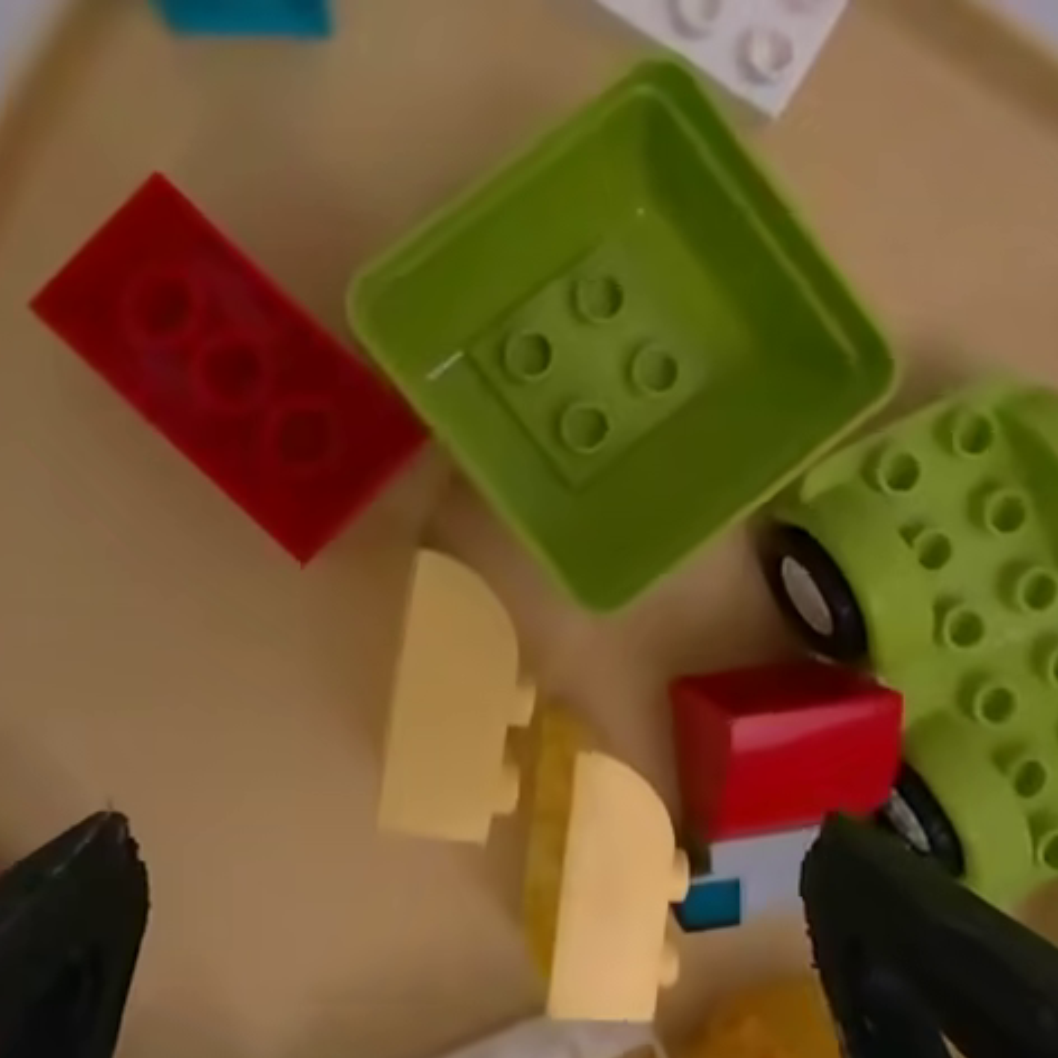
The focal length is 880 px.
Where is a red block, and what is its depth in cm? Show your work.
Location: (191, 335)
Edges: (92, 239), (368, 498)
Apparent span = √((368 - 92)² + (498 - 239)²) = 378 px
True span ≈ 6.6 cm
Depth = focal length × true span / apparent span = 880 × 6.6 / 378 = 15.4 cm
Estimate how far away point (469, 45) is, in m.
0.173
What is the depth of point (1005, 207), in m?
0.181
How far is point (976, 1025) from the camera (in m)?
0.065
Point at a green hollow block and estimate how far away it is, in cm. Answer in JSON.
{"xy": [619, 330], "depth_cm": 16.1}
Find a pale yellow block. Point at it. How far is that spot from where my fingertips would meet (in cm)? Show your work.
Where the fingertips would meet: at (467, 864), depth ≈ 9.5 cm
Pale yellow block: at (460, 693), depth ≈ 15.0 cm
Forward = object depth - fingertip depth = 15.0 - 9.5 = 5.5 cm
Right of the fingertips ≈ -0.1 cm
Down from the fingertips ≈ -0.9 cm
Total distance = √(forward² + right² + down²) = √(5.5² + (-0.1)² + (-0.9)²) = 5.6 cm
